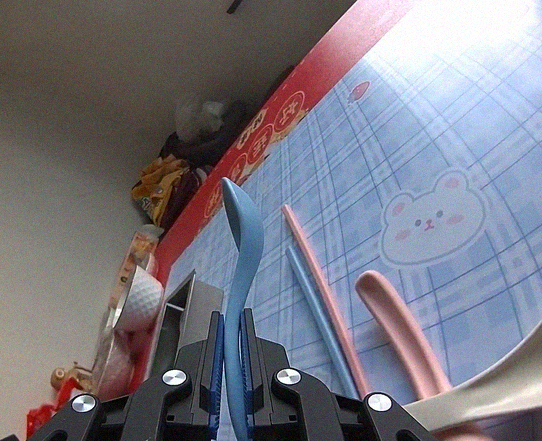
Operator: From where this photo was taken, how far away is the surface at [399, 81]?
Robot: Seen from the camera, the surface at [399, 81] lies at a depth of 0.206 m.
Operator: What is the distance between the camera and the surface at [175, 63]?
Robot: The z-distance from the camera to the surface at [175, 63] is 1.096 m.
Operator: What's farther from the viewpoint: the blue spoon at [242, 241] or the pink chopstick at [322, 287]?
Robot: Between the blue spoon at [242, 241] and the pink chopstick at [322, 287], the more distant from the lens is the pink chopstick.
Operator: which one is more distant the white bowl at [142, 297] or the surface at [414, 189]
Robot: When the white bowl at [142, 297] and the surface at [414, 189] are compared by camera distance, the farther is the white bowl at [142, 297].
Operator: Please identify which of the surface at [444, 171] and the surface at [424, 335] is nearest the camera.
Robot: Out of the surface at [444, 171] and the surface at [424, 335], closest to the camera is the surface at [424, 335].
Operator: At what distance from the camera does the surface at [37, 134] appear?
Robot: Looking through the camera, the surface at [37, 134] is about 0.955 m away.
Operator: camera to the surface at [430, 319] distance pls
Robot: The scene depth at the surface at [430, 319] is 0.111 m.
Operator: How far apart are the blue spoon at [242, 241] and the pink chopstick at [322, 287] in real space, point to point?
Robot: The Euclidean distance from the blue spoon at [242, 241] to the pink chopstick at [322, 287] measures 0.074 m.
